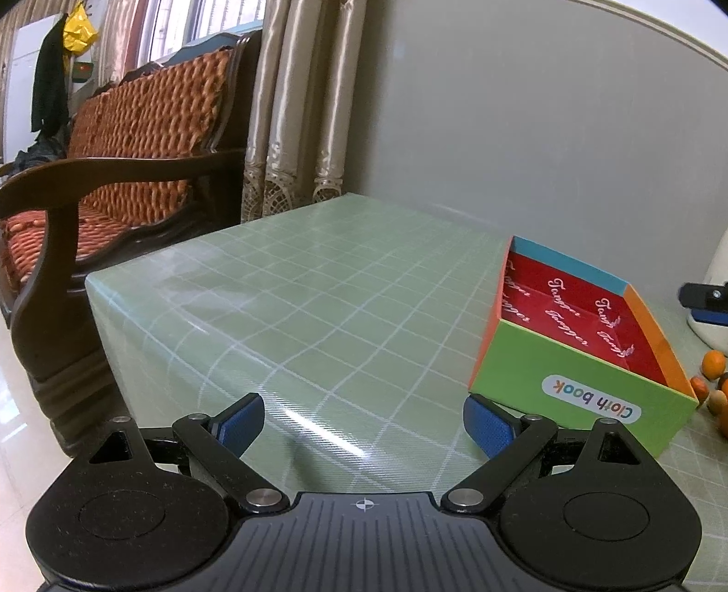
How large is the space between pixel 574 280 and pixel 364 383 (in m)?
0.309

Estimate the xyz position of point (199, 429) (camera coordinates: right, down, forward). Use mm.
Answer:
(-46, 37, 84)

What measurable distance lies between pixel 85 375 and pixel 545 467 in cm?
74.4

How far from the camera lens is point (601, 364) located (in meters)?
0.163

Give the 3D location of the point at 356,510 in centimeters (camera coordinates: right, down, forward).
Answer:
(-0.1, 4.0, 5.5)

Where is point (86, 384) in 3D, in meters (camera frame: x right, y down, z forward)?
(-0.557, 0.167, 0.502)

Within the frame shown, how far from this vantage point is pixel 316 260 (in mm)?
357

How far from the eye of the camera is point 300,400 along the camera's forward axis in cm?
18.2

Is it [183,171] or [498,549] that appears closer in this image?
[498,549]

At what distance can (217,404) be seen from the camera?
0.613 ft

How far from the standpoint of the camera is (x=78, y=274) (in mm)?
466

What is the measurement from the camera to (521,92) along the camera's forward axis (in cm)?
50.6

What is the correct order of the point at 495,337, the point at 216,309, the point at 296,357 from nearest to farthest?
1. the point at 495,337
2. the point at 296,357
3. the point at 216,309

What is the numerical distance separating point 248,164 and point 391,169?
299 millimetres

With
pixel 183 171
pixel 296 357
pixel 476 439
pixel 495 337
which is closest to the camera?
pixel 476 439

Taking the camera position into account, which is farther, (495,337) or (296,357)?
(296,357)

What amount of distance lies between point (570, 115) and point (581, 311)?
0.379 meters

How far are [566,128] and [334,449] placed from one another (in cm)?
63.1

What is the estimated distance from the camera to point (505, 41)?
1.571 ft

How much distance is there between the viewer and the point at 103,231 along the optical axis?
737mm

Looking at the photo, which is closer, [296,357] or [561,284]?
[296,357]

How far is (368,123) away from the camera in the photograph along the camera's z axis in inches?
26.81

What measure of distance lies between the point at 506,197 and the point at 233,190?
1.888 ft
